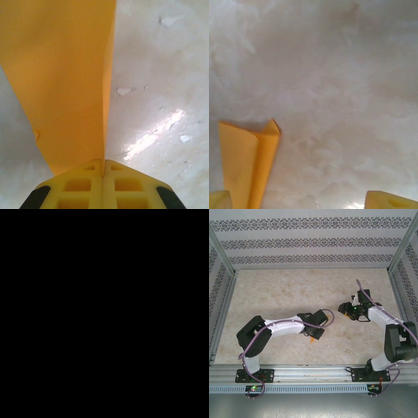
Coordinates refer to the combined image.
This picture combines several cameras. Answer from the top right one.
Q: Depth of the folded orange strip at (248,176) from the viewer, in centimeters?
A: 21.6 centimeters
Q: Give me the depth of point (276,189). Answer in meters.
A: 0.204 meters
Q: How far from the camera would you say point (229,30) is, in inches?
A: 8.1 inches
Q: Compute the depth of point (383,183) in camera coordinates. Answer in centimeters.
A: 15.0 centimeters
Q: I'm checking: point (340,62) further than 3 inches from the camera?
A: yes
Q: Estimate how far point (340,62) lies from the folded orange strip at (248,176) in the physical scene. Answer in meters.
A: 0.129 meters
